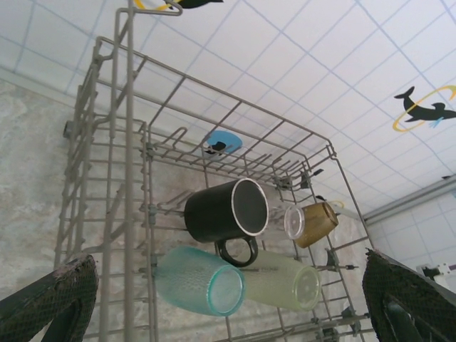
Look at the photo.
To push the amber tumbler near (313, 223) closer to the teal cup near (199, 280), which way in the camera image should the gripper shove it, right or left?
[A] left [B] right
Answer: [A] left
On a slide of this picture viewed from its reverse side, which way from the teal cup near (199, 280) is the amber tumbler near (313, 223), right or left?
[A] left [B] right
Answer: [A] left
Does reaching the amber tumbler near (313, 223) with the camera take a longer move than reaching the teal cup near (199, 280)?
[A] yes [B] no
Answer: [A] yes
Sliding a ruler held flat across the picture from its bottom edge upward, which of the teal cup near (199, 280) or the amber tumbler near (313, 223) does the ruler reach first?
[A] the amber tumbler [B] the teal cup
Answer: [B] the teal cup
